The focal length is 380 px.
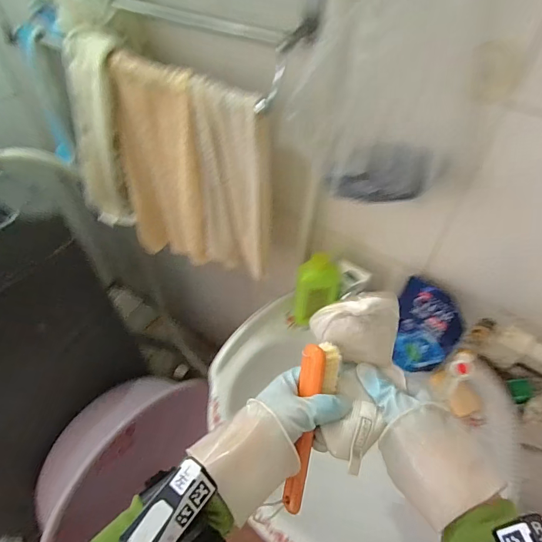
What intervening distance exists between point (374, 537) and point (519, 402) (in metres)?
0.424

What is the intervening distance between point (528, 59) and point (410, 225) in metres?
0.259

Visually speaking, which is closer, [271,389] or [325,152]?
[271,389]

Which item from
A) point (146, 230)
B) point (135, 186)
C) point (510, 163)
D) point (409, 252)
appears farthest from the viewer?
point (146, 230)

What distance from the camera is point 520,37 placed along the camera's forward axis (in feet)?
1.197

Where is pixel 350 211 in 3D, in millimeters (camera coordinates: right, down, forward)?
(136, -102, 642)

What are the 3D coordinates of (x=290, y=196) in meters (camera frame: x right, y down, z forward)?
(0.033, -0.125, 0.623)

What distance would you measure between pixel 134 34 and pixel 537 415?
35.76 inches

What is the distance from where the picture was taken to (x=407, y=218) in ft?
1.926

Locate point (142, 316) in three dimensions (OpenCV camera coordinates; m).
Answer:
(-0.603, 0.214, 1.762)

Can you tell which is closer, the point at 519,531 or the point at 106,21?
the point at 519,531

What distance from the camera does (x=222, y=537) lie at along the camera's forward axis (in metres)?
0.316

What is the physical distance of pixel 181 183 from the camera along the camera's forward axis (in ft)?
1.991

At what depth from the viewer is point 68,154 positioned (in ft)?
2.566

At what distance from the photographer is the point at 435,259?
602mm

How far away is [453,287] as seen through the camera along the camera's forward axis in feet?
2.033

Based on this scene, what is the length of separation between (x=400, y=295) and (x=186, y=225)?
40.8 centimetres

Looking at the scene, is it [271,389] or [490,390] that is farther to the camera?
[490,390]

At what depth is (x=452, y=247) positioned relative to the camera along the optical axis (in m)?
0.573

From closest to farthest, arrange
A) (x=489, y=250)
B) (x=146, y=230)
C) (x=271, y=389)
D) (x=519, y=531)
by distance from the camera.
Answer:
(x=519, y=531) < (x=271, y=389) < (x=489, y=250) < (x=146, y=230)

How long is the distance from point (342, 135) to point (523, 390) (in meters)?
0.560

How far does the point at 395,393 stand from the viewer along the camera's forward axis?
0.361 m

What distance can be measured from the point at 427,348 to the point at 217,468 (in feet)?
1.503
